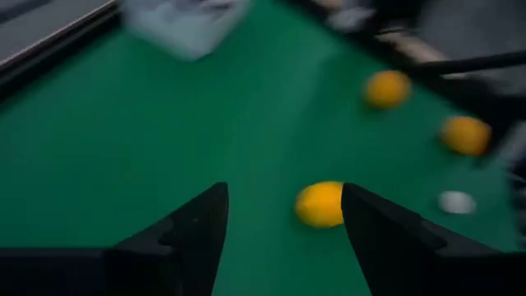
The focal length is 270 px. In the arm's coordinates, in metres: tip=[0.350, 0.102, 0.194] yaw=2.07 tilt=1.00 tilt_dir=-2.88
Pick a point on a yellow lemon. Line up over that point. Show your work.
Yellow lemon: at (320, 204)
Spot straight below the gripper: (209, 277)
Gap right in the image ≈ 0.106 m
Gap up in the image ≈ 0.072 m
Image right, in the arm's axes = (cos(yaw), sin(yaw)) = (cos(2.07), sin(2.07)) = (-0.479, 0.878)
Image up, in the arm's axes = (-sin(yaw), cos(yaw)) = (-0.878, -0.479)
Move = gap right × image right + gap up × image up = 0.106 × (-0.479, 0.878) + 0.072 × (-0.878, -0.479) = (-0.114, 0.059) m
Target = tip + move = (0.350, 0.102) + (-0.114, 0.059) = (0.236, 0.161) m
Distance to move = √((-0.114)² + 0.059²) = 0.128 m
Already lined up (within 0.02 m)? 0.128 ≥ 0.02, so no
